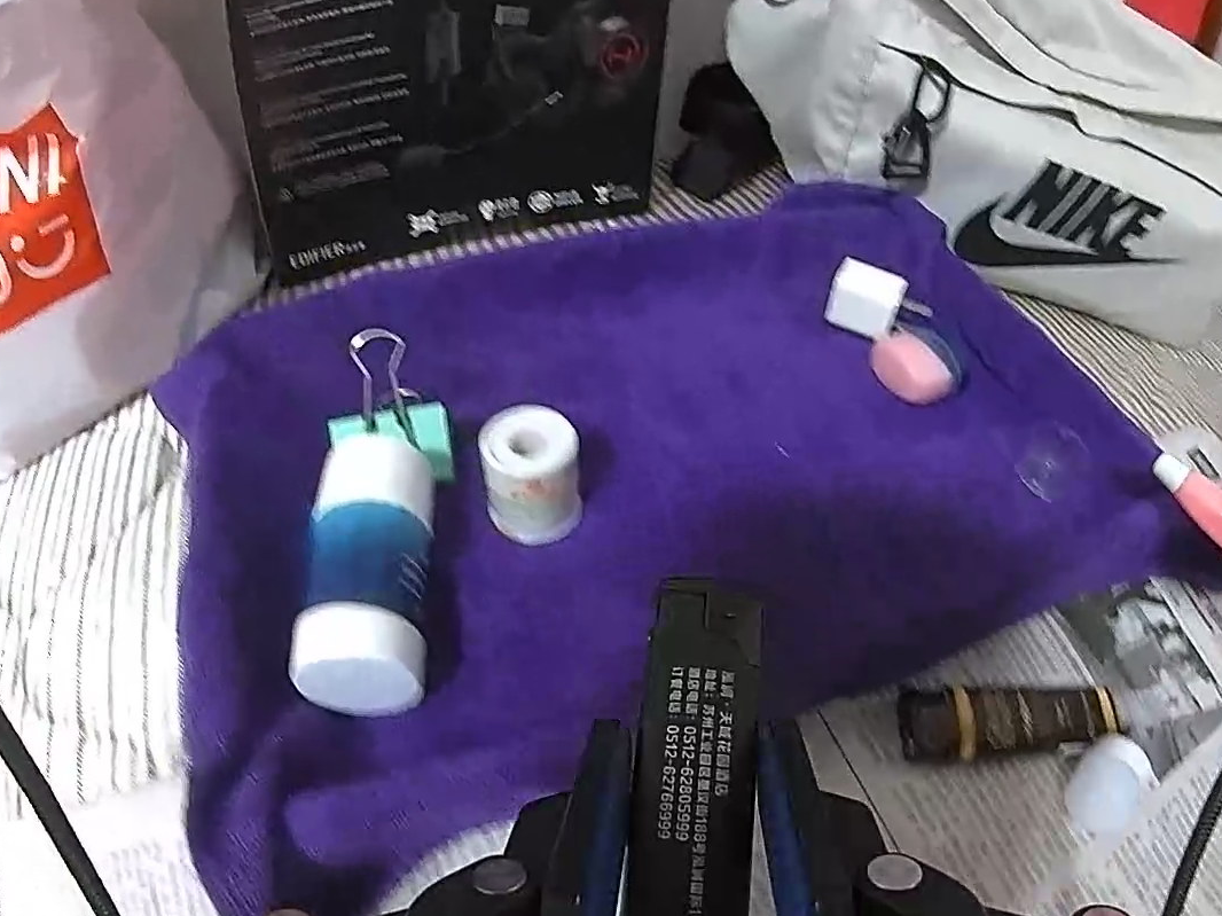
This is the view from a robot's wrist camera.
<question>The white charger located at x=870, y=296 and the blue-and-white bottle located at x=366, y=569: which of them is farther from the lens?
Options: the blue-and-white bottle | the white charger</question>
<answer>the white charger</answer>
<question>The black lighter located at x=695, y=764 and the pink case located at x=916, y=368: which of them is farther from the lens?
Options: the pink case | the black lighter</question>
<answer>the pink case</answer>
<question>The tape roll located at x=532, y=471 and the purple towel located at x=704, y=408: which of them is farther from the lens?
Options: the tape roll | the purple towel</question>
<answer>the purple towel</answer>
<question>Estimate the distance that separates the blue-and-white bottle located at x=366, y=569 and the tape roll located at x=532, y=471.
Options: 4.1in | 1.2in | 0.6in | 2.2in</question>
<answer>2.2in</answer>
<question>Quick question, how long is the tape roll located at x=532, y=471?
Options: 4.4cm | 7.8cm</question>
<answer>4.4cm</answer>
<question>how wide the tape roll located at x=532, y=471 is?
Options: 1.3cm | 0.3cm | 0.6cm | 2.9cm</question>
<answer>2.9cm</answer>
